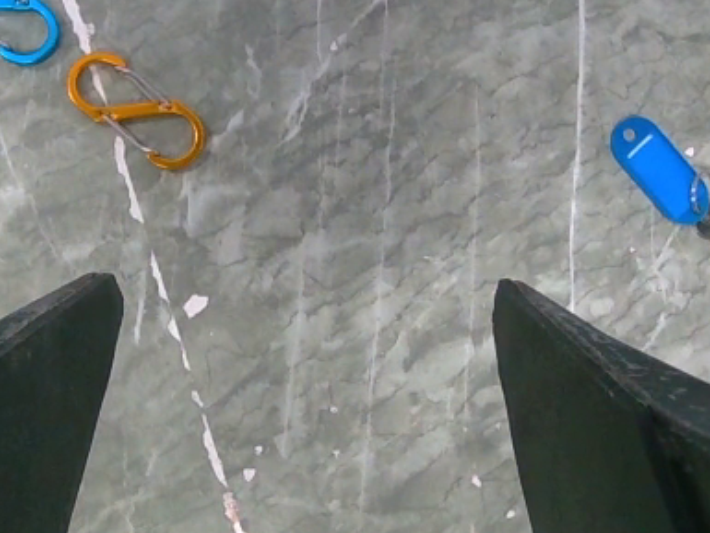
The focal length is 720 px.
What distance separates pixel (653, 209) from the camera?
285mm.
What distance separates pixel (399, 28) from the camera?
265mm.
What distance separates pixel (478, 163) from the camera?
270mm.
